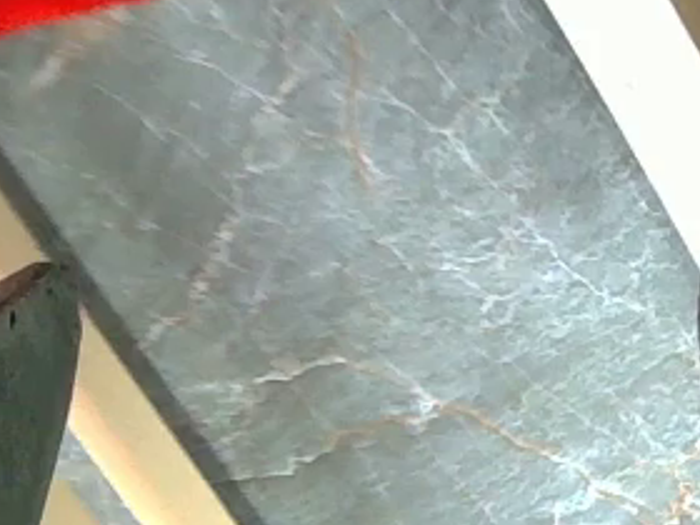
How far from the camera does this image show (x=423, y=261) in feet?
0.67

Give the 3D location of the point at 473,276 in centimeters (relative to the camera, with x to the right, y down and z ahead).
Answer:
(2.3, 0.2, 20.0)

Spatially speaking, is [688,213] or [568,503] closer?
[688,213]

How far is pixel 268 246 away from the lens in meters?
0.22

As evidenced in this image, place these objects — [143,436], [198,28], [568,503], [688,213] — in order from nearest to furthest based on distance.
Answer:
[688,213]
[198,28]
[568,503]
[143,436]

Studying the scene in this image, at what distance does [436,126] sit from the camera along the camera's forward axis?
0.18m

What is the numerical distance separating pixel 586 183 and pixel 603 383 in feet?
0.14

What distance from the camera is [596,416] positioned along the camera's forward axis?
204mm

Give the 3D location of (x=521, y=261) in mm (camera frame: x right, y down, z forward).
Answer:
(31, -1, 193)

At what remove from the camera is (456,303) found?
0.20m

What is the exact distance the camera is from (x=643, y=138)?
0.543 ft

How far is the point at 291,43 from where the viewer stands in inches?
7.47

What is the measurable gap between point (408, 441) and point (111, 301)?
0.243ft

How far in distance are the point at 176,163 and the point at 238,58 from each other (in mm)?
30

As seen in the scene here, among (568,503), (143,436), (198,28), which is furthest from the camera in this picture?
(143,436)

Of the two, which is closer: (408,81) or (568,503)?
(408,81)

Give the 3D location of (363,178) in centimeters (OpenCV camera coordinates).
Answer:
(0.3, -1.6, 19.9)

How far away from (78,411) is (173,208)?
54 mm

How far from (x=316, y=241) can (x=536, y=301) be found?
0.146 ft

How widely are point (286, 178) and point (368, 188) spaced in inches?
0.69

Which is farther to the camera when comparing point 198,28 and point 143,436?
point 143,436

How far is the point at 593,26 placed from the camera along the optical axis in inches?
6.25

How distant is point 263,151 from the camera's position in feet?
0.67
